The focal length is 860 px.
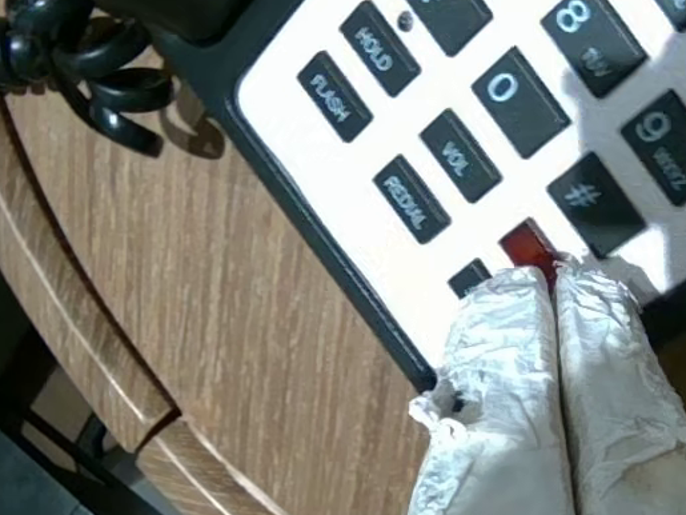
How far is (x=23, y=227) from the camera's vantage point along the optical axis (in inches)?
9.33

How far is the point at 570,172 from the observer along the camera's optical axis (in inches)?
5.28

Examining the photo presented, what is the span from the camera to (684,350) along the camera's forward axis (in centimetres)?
16.9

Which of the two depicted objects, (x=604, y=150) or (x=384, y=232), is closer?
(x=604, y=150)

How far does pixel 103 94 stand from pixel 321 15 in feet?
0.169

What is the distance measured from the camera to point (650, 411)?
101 millimetres

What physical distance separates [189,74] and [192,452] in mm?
102

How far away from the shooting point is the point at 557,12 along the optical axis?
128 mm

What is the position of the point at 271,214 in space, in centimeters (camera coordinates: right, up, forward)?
(-1.6, 1.0, 20.7)

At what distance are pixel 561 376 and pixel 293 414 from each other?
114mm

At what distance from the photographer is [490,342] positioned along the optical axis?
116 millimetres

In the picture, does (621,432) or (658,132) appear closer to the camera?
(621,432)

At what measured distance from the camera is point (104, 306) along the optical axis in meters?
0.238

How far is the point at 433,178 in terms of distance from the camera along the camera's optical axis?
149mm

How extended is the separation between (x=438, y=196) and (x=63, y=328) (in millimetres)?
127

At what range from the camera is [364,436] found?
0.207 meters

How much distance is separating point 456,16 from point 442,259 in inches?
1.60

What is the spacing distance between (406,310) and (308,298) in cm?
5.2

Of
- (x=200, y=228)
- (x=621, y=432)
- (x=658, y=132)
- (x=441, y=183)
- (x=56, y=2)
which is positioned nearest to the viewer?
(x=621, y=432)

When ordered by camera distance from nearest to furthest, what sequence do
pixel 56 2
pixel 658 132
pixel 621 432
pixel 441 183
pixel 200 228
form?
1. pixel 621 432
2. pixel 658 132
3. pixel 441 183
4. pixel 56 2
5. pixel 200 228

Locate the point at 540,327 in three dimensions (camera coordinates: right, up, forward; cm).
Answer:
(2.8, -1.0, 11.8)

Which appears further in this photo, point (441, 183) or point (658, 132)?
point (441, 183)

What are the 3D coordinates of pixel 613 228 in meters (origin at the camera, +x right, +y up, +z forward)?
(0.043, 0.005, 0.133)
